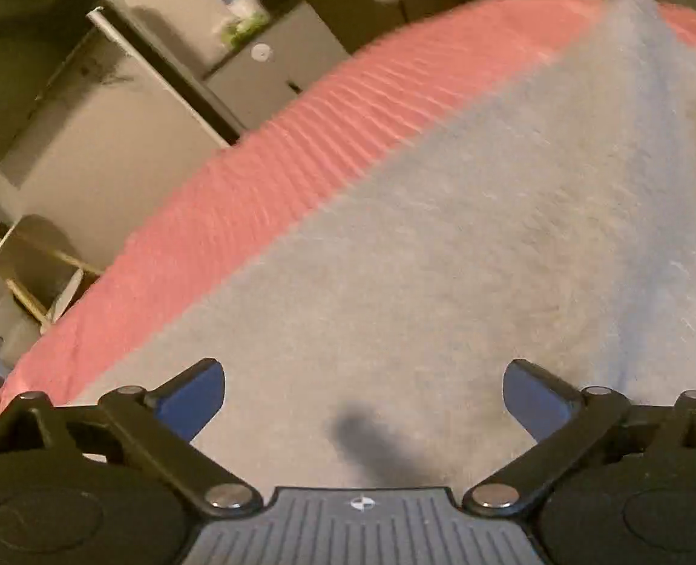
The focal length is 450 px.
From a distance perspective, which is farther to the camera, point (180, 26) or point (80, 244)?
point (80, 244)

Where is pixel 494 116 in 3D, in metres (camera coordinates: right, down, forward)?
(0.081, -0.092, 0.231)

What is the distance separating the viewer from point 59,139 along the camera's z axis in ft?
5.336

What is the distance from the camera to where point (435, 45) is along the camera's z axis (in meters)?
0.350

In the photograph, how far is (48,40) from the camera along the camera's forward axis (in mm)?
1301

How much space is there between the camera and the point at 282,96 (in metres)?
1.291

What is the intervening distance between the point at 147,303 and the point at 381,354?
287 millimetres

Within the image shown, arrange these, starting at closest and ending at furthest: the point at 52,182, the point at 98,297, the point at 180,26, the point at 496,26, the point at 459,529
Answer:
the point at 459,529
the point at 496,26
the point at 98,297
the point at 180,26
the point at 52,182

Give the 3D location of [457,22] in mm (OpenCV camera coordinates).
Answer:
(100, -240, 361)

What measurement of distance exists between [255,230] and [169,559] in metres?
0.304

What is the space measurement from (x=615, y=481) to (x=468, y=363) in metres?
0.106

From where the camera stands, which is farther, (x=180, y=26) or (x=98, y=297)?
(x=180, y=26)

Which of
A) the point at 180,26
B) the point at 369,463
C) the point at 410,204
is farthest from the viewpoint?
the point at 180,26

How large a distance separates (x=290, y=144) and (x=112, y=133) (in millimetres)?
1661

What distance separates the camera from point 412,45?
0.379m

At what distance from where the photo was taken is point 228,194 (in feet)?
1.365

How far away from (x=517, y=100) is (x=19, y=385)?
765 millimetres

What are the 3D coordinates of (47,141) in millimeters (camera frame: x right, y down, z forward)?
(-1343, -605, 1622)

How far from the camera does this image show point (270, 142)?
426 millimetres

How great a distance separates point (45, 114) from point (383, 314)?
2.027m

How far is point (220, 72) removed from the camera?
4.003 feet

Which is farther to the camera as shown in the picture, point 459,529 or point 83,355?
point 83,355

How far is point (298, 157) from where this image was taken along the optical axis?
36.9 cm
